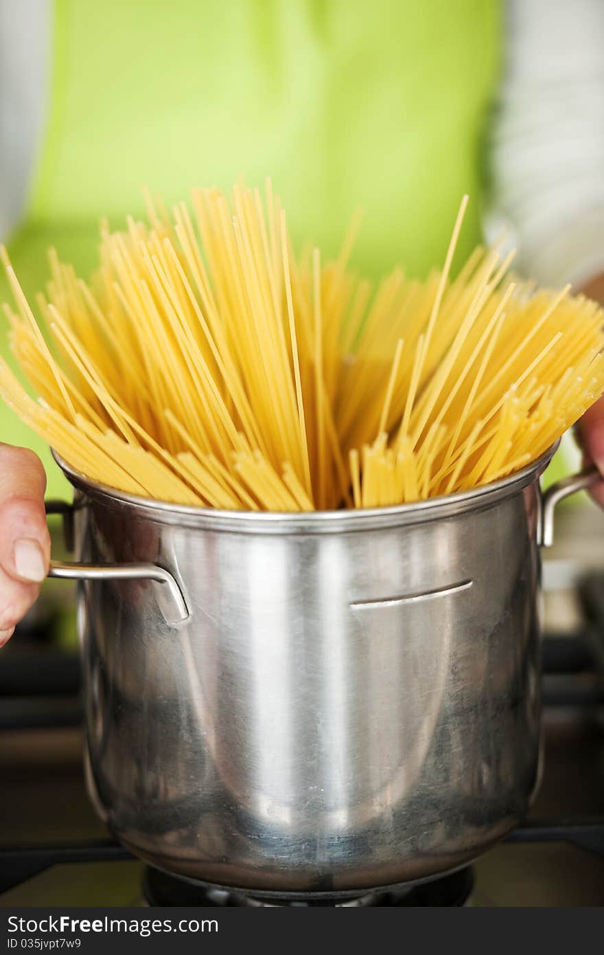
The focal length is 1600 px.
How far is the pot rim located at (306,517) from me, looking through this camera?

It's 57.7 centimetres away.

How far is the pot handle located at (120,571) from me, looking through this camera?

It's 61.1 centimetres away.

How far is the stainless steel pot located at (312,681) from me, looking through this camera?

It's 60.5 centimetres away.

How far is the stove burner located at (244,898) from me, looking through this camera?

It's 69.3 centimetres away.

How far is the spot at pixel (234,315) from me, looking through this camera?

It's 71.2 centimetres away.

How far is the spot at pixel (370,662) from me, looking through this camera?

It's 60.5 centimetres away.

